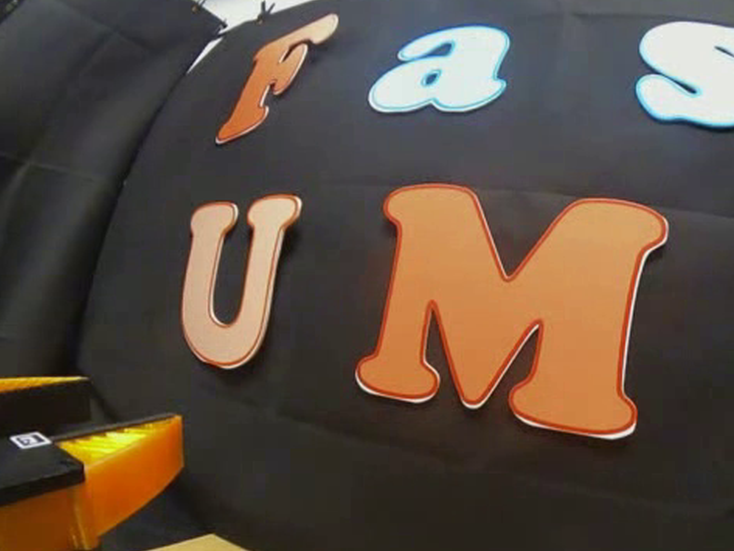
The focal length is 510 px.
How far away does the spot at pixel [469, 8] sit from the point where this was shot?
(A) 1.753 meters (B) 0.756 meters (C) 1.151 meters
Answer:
B
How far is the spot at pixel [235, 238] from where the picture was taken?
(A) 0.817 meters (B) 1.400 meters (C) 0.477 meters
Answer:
A
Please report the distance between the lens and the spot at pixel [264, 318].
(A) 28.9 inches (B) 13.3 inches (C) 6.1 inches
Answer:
A
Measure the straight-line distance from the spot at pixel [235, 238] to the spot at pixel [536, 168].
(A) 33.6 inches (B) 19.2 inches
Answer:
B
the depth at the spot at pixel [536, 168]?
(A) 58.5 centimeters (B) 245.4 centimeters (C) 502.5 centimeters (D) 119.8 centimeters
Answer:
A
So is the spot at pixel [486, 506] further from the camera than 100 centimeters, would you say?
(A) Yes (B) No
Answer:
B
